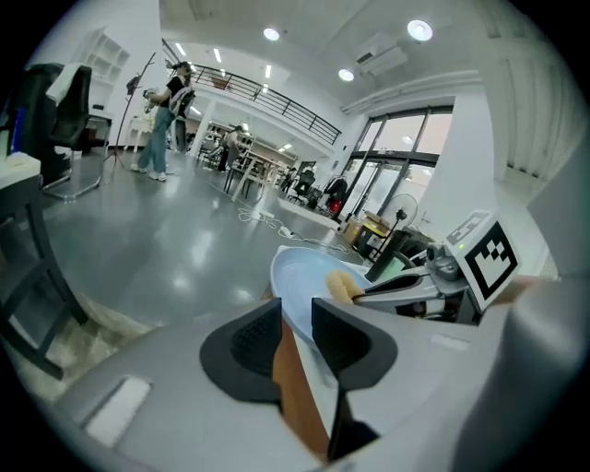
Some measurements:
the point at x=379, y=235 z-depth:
225.2 centimeters
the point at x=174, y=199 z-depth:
117.2 centimeters
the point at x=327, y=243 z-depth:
216.0 centimeters
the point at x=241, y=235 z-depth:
125.5 centimeters
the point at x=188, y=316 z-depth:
48.0 centimeters
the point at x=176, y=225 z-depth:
90.9 centimeters
